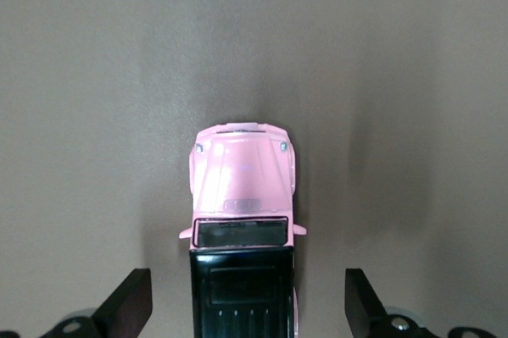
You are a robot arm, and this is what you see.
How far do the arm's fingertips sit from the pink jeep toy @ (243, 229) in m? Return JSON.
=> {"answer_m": 0.036}
